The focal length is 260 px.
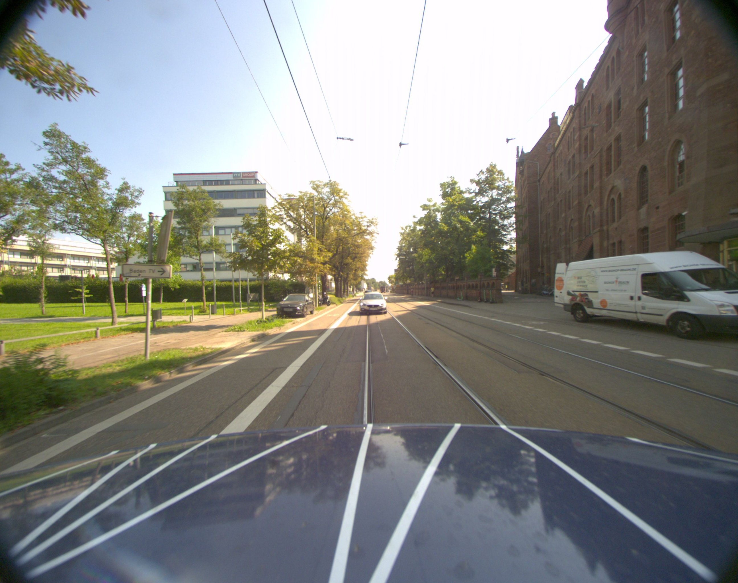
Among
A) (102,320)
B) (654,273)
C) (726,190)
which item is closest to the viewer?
(654,273)

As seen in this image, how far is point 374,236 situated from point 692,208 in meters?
26.6

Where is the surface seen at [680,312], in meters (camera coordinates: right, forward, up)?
(8.43, 7.05, -0.49)

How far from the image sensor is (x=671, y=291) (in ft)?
26.3

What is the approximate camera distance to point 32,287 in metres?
38.0

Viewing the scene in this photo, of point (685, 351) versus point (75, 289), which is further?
point (75, 289)

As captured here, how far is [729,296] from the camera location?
652 cm

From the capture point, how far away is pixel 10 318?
1831 cm

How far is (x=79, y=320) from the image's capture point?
16509 millimetres

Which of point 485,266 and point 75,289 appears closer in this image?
point 485,266

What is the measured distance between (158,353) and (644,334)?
15.2 metres

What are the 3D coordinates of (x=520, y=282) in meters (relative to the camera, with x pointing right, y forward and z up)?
(29.23, 50.38, 2.24)

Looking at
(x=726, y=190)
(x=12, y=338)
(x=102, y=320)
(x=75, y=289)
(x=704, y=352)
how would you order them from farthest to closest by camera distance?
(x=75, y=289) → (x=102, y=320) → (x=726, y=190) → (x=12, y=338) → (x=704, y=352)

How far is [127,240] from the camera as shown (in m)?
19.7

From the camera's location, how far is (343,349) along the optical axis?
7449mm

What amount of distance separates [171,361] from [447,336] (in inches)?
309

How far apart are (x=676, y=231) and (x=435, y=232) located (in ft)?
73.4

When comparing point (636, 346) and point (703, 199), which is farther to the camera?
point (703, 199)

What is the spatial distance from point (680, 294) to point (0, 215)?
25969 millimetres

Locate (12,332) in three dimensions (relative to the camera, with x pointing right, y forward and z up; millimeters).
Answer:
(-15860, 11491, -1666)

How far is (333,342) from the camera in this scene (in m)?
8.54

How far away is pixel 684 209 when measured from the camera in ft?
41.7

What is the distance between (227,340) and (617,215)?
27.3 meters
